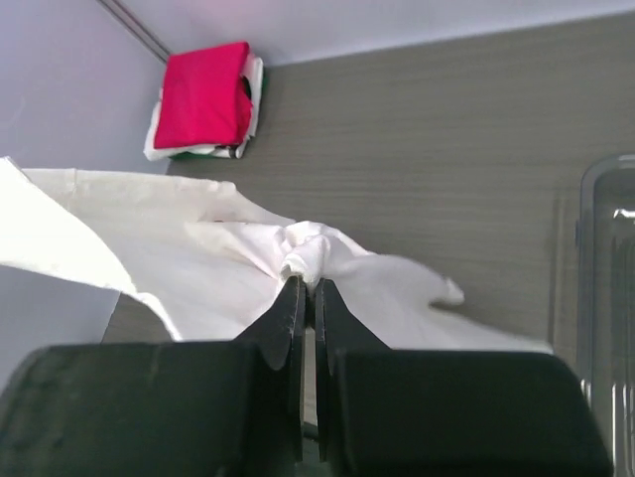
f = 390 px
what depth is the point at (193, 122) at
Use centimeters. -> roughly 78.4 centimeters
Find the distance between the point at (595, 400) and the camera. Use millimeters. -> roughly 445 millimeters
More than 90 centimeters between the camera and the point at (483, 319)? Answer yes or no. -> no
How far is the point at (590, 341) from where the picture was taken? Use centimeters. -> roughly 46.7 centimeters
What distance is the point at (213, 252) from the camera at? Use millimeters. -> roughly 235 millimeters
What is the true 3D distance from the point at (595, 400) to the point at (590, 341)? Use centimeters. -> roughly 6.7 centimeters
